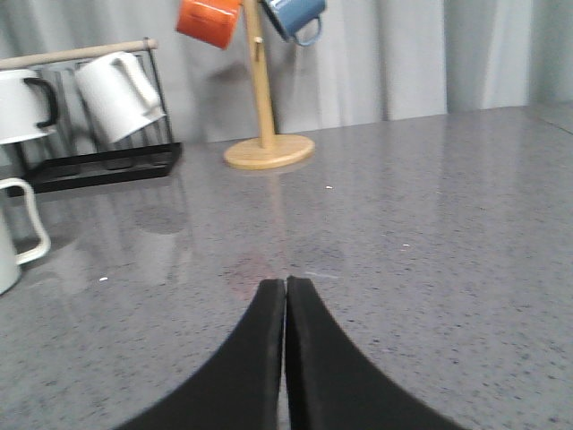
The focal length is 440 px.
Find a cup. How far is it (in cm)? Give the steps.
Location: (120, 96)
Opposite edges: (88, 109), (147, 79)
Apparent size = sqrt((147 - 88)^2 + (109 - 79)^2) = 66 px
Actual size: about 8.4 cm
Depth = focal length * actual size / apparent size = 440 * 8.4 / 66 = 56.0 cm
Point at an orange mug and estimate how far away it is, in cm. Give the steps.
Location: (206, 20)
Opposite edges: (179, 14), (236, 25)
Apparent size = sqrt((236 - 179)^2 + (25 - 14)^2) = 58 px
Actual size: about 7.3 cm
Depth = focal length * actual size / apparent size = 440 * 7.3 / 58 = 55.4 cm
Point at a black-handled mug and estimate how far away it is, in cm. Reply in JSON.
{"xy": [40, 82], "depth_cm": 59.4}
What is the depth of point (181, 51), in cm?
72.1
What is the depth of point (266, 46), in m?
0.712
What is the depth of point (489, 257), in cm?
34.0
